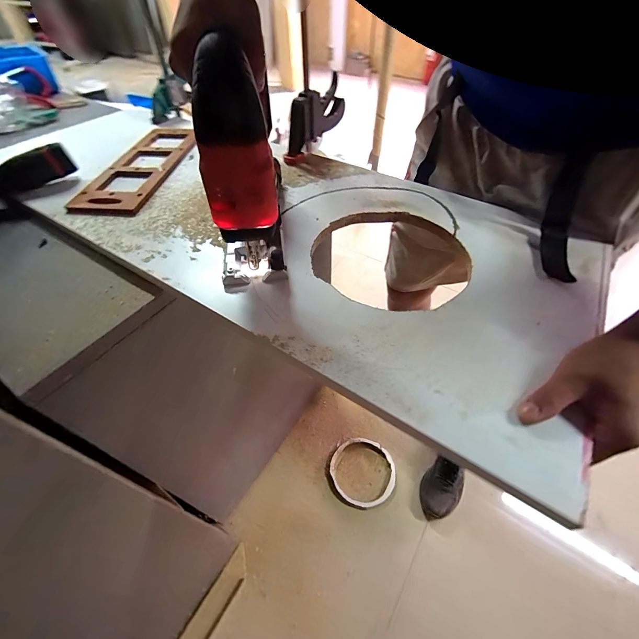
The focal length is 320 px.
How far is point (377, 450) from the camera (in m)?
0.979
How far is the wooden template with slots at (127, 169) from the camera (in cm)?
56.7
